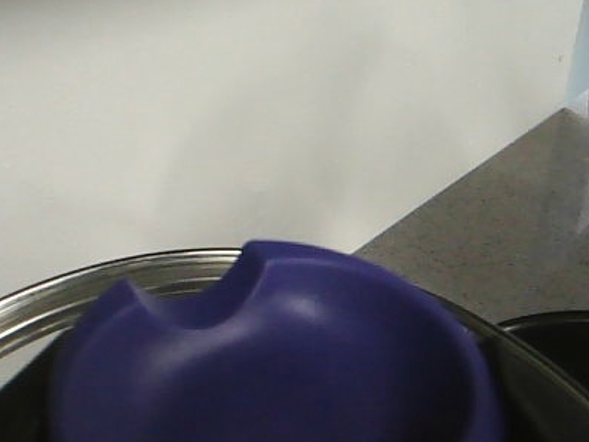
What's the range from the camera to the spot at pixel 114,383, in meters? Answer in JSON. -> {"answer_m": 0.090}
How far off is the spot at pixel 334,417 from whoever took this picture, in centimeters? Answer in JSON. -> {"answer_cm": 9.2}
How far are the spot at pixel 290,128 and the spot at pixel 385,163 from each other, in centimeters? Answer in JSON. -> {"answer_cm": 13.0}
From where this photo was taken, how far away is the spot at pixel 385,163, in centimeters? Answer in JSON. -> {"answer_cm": 56.1}
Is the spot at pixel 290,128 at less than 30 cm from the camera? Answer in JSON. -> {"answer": false}
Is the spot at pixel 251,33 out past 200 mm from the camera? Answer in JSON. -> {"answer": true}
